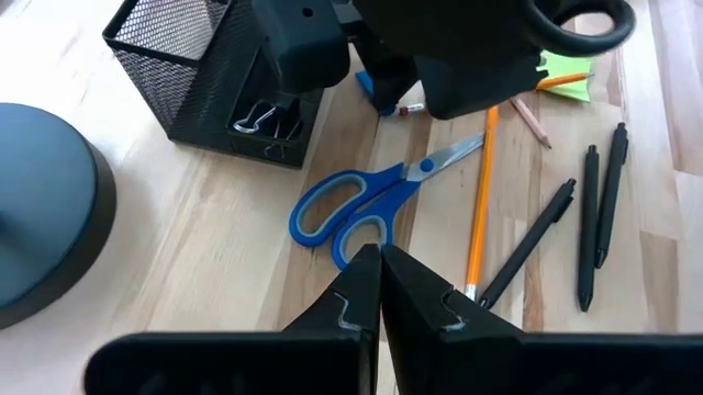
Operator: Break down the path from the hand to the binder clip near [258, 115] into its three gripper-frame parts. Measure in millimetres.
Robot: left: 82 mm / up: 25 mm / forward: 174 mm
Operator: Depth to the black pens near [587, 219], please. Measure in millimetres.
Robot: around 274 mm
Operator: From the jaws, how far left or right is the black pens near [587, 219], in millimetres?
Robot: right: 170 mm
Operator: Operator question: is the blue-handled scissors near [393, 199] on the right of the gripper?
Robot: yep
Operator: In gripper-forward terms, how far away is the blue-handled scissors near [393, 199] from the tips, in millimetres?
Robot: around 153 mm
